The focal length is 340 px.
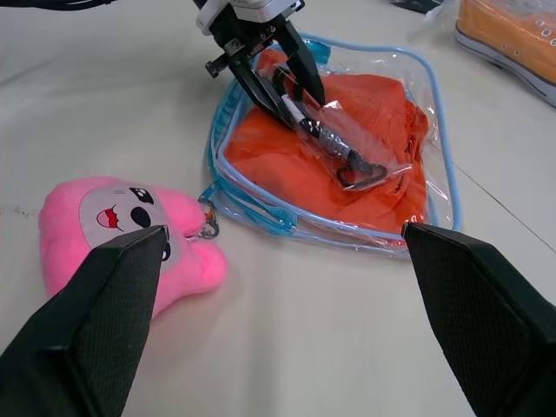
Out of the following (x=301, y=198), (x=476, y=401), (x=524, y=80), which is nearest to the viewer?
(x=476, y=401)

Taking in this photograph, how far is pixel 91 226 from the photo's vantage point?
15.5 cm

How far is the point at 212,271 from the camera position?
18.8cm

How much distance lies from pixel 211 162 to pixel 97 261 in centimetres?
19.2

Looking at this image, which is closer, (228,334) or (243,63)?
(228,334)

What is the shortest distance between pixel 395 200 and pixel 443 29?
1.471 ft

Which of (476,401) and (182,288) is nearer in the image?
(476,401)

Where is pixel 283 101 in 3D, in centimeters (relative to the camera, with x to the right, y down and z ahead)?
(0.8, -8.7, 27.9)

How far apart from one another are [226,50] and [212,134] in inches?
2.54

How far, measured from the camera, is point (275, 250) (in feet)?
0.787

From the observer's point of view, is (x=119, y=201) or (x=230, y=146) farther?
(x=230, y=146)

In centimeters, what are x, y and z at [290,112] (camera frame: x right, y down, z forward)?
(1.4, -7.6, 27.5)

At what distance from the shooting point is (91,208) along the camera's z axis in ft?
0.531

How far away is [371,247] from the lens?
0.807 ft

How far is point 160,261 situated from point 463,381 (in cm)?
7.9

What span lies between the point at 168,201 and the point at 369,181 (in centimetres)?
14.4

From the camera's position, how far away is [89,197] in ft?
0.547

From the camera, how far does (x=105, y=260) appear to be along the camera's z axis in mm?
70

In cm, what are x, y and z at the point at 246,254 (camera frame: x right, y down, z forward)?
(-1.8, 3.2, 23.3)

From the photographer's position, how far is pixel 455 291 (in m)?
0.075

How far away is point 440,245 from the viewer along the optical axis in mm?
82

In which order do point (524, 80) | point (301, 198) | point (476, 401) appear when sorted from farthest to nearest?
point (524, 80) > point (301, 198) > point (476, 401)
